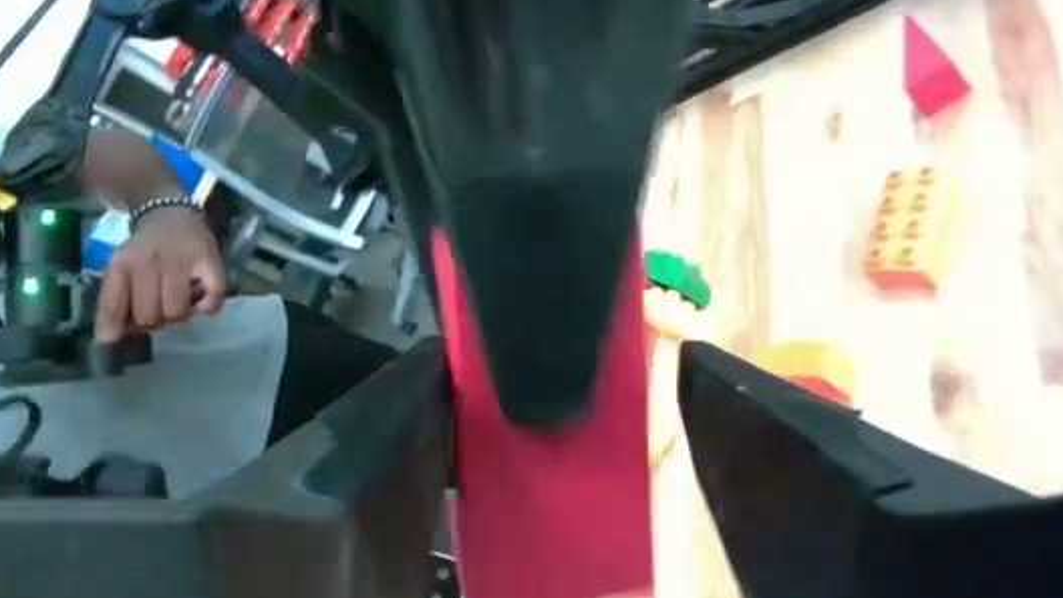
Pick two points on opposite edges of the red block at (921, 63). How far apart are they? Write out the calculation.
Real size ≈ 5.1 cm
Edge pixels: (904, 36), (948, 106)
Apparent size = sqrt((948 - 904)^2 + (106 - 36)^2) = 83 px
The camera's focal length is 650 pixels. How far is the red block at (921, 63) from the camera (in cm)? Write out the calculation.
Distance = focal length * real size / apparent size = 650 * 5.1 / 83 = 39.9 cm
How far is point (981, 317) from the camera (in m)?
0.32
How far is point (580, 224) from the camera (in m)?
0.08
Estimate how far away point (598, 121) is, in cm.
8.3
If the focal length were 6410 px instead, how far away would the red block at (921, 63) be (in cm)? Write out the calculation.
Distance = focal length * real size / apparent size = 6410 * 5.1 / 83 = 393.9 cm
